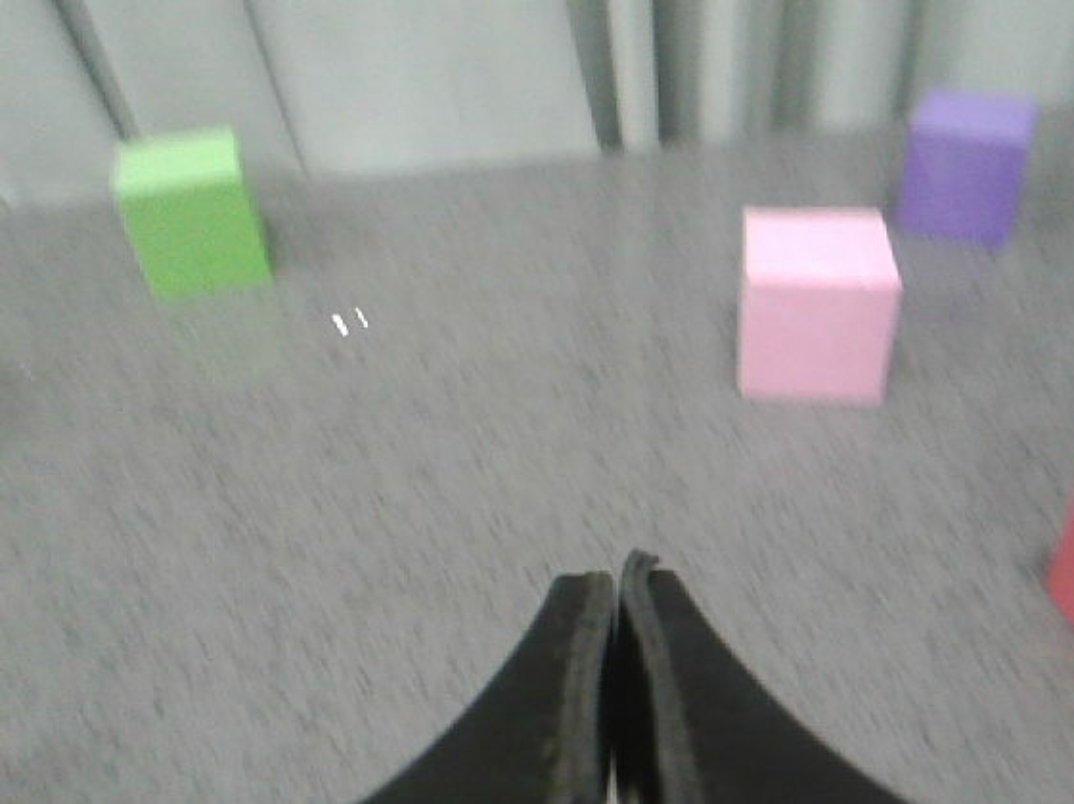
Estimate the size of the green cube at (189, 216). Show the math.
Real size: about 8.8 cm
Endpoints: (171, 134), (206, 291)
Apparent size = sqrt((206 - 171)^2 + (291 - 134)^2) = 161 px
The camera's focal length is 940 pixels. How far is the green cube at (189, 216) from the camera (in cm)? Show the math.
Distance from the camera = focal length * real size / apparent size = 940 * 8.8 / 161 = 51.4 cm
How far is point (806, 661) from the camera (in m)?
0.309
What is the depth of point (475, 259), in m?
0.533
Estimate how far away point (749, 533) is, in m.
0.357
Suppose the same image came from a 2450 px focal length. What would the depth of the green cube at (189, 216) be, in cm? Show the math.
Distance from the camera = focal length * real size / apparent size = 2450 * 8.8 / 161 = 133.9 cm
